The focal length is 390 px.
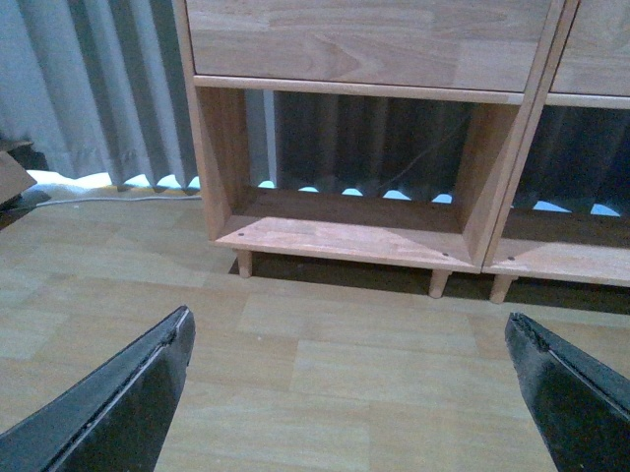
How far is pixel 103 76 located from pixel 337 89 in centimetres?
76.2

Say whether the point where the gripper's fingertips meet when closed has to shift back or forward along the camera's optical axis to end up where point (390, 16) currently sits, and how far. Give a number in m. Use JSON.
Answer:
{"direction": "forward", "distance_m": 0.495}

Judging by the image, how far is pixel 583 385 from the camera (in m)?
0.076

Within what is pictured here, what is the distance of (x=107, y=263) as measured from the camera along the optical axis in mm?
995

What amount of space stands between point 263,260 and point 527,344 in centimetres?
93.7

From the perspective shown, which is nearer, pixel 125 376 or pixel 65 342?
pixel 125 376

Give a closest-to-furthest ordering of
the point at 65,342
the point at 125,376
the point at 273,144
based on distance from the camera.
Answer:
1. the point at 125,376
2. the point at 65,342
3. the point at 273,144

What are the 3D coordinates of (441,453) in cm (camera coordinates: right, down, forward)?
(19.9, 33.3, 61.1)

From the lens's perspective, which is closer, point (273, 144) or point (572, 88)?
point (572, 88)

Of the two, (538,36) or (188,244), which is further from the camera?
(188,244)

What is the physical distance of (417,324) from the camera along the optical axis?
2.769ft

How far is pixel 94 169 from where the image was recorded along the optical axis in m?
1.228

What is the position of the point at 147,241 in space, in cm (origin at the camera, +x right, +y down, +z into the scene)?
(-45.9, 0.0, 107.5)

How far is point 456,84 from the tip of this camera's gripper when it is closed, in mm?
636

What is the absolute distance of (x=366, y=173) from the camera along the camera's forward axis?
1067mm

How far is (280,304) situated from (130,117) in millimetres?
689

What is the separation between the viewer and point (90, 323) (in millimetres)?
832

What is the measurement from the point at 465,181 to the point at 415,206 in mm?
154

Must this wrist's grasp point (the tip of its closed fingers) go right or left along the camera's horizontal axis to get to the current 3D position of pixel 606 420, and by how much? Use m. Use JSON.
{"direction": "right", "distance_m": 0.045}

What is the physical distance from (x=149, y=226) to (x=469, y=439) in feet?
3.134

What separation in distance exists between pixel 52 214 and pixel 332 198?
0.843 meters

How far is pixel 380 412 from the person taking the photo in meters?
0.672

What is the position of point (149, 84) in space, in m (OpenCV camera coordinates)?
(-0.447, -0.426, 1.053)

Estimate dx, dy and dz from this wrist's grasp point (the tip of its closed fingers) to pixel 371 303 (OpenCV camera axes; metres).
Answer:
(0.120, 0.119, 0.792)

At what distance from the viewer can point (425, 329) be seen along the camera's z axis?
83.4cm

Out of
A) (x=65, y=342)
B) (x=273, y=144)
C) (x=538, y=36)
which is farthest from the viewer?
(x=273, y=144)

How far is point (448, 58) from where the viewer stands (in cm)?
61.5
